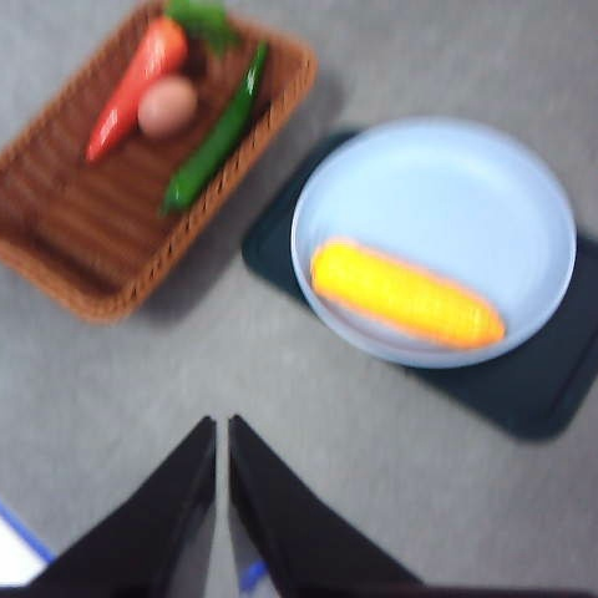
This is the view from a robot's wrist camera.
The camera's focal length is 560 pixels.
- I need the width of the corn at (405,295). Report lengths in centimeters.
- The corn at (405,295): about 4.8 cm.
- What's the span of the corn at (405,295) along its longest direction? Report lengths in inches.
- 5.5 in or so.
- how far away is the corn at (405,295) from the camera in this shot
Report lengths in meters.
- It's 0.389 m away.
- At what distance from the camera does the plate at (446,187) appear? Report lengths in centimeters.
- Maybe 46.0 cm.
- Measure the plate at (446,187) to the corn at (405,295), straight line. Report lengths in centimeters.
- That's roughly 12.7 cm.
